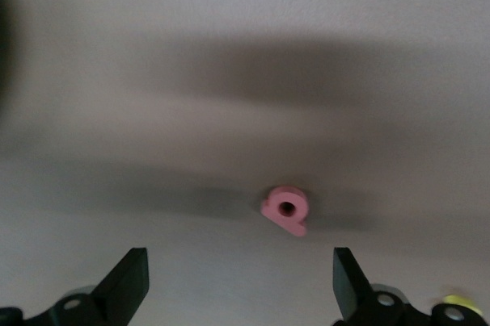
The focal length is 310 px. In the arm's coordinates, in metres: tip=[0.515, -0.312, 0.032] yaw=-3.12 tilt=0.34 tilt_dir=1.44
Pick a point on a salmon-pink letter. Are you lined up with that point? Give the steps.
Salmon-pink letter: at (285, 211)
Going straight down, the gripper lands at: (247, 208)
Gap right in the picture ~ 0.024 m
Gap up in the picture ~ 0.000 m
Picture right, in the arm's axes = (cos(yaw), sin(yaw)) = (cos(-3.12), sin(-3.12)) = (-1.000, -0.022)
Picture up, in the arm's axes = (-sin(yaw), cos(yaw)) = (0.022, -1.000)
Move = gap right * picture right + gap up * picture up = 0.024 * (-1.000, -0.022) + 0.000 * (0.022, -1.000) = (-0.024, -0.001) m
Goal = tip + move = (0.515, -0.312) + (-0.024, -0.001) = (0.491, -0.313) m
Length of the move = sqrt((-0.024)**2 + (-0.001)**2) = 0.024 m
Lined up (within 0.02 m)? 0.024 >= 0.02, so no
